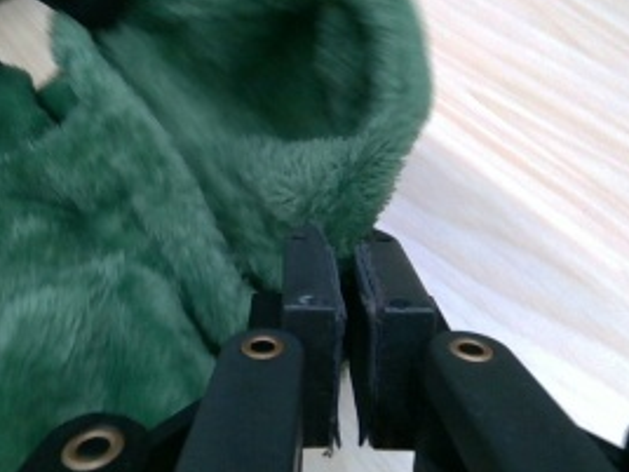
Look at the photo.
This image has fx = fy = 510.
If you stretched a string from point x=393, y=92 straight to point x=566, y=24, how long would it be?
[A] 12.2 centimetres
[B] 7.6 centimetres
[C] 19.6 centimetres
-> C
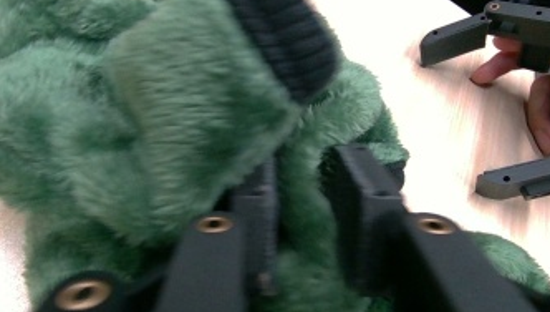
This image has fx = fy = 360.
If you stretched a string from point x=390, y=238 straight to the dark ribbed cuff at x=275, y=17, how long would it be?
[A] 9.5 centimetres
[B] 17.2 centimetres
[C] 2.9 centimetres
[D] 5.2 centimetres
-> D
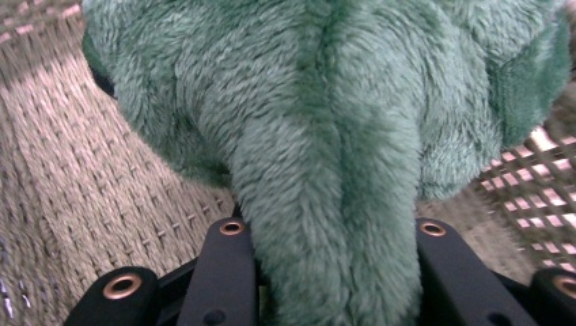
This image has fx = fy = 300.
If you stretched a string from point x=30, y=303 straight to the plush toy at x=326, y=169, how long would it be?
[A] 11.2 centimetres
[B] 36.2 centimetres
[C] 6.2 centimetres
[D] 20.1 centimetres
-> D
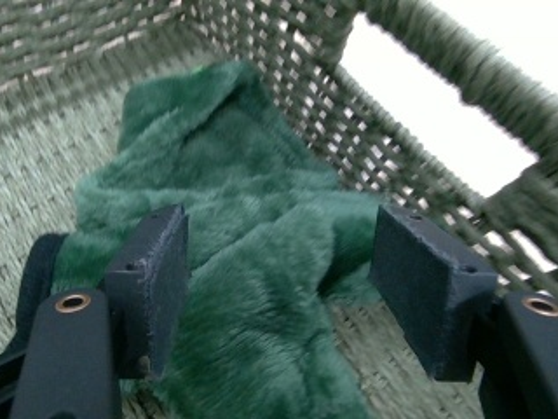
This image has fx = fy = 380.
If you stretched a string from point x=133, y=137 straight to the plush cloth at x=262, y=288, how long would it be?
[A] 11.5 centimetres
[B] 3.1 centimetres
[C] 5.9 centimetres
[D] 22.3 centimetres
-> A
